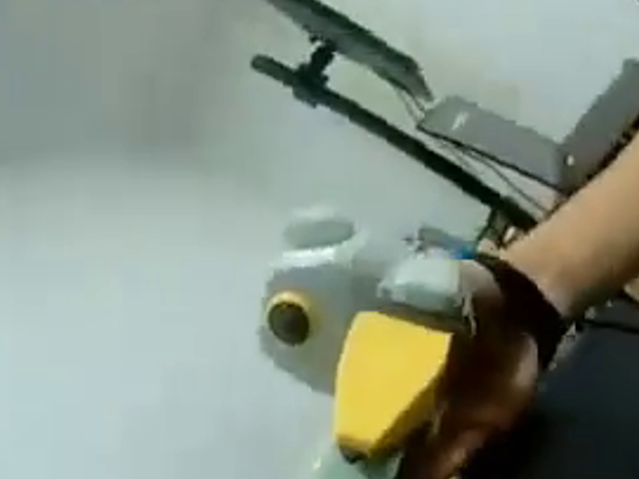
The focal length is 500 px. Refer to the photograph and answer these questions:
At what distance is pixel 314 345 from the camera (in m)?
0.24

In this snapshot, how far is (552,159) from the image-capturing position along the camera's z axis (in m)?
0.79

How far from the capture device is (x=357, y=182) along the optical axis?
2411 mm

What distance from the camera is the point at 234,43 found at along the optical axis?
237.9 cm

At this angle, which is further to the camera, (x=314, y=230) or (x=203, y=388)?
(x=203, y=388)

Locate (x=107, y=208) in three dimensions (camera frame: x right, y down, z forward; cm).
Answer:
(-77.3, -13.7, 171.4)

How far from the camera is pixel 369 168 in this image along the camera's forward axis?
2385 millimetres

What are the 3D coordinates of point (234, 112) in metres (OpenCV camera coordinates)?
(-0.430, -0.654, 2.458)

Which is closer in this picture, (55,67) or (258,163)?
(55,67)

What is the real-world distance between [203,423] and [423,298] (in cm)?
95.4

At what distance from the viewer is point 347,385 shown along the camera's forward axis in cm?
11.7

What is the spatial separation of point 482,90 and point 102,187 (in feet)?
5.60

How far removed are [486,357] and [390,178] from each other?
2.18 metres

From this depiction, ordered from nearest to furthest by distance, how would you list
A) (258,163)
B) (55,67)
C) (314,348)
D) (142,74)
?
1. (314,348)
2. (55,67)
3. (142,74)
4. (258,163)

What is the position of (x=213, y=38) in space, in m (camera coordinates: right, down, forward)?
(-0.547, -1.044, 2.386)

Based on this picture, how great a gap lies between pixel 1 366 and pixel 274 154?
1802 millimetres

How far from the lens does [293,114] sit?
240.5 cm

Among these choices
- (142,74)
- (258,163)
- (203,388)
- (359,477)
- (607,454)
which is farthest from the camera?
(258,163)

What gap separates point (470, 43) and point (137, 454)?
215.7 cm

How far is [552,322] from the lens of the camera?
25.8 centimetres

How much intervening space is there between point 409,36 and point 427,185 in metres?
0.73

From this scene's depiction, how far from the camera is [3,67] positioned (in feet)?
4.64

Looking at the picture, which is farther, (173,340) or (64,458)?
(173,340)
